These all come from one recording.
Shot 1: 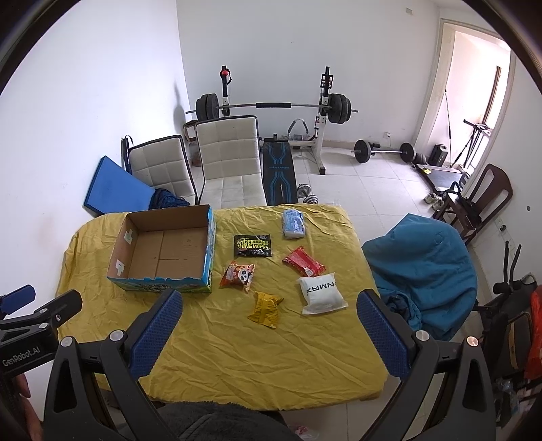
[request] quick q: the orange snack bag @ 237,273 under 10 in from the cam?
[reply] no
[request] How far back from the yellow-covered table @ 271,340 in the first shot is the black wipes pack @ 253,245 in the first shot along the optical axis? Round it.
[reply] 7 in
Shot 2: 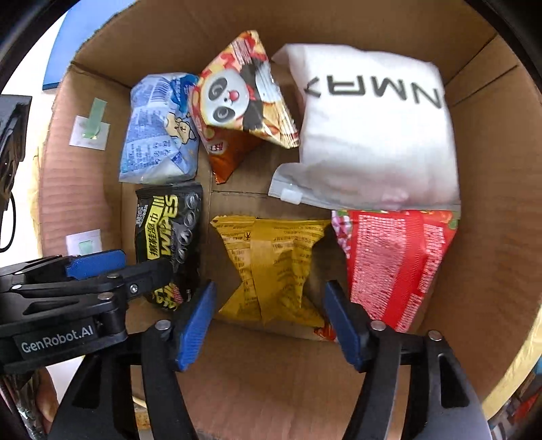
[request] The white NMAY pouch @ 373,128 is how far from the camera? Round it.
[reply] 3 in
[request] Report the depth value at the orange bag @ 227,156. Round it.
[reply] 5 in
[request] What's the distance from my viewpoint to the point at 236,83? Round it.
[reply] 3 in
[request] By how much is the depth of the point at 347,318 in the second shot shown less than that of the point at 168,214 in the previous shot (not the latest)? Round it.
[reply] 22 in
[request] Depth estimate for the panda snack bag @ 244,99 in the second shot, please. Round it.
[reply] 3 in
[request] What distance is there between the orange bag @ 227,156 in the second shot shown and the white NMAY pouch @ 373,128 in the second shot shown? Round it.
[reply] 3 in
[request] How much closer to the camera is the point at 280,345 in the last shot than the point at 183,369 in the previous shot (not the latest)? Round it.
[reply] 11 in
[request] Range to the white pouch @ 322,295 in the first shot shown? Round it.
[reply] 20 in
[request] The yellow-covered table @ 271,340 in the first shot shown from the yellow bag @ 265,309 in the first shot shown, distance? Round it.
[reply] 3 in
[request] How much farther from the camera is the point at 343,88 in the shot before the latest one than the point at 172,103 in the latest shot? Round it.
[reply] 66 in
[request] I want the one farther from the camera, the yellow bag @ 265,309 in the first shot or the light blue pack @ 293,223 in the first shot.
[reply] the light blue pack
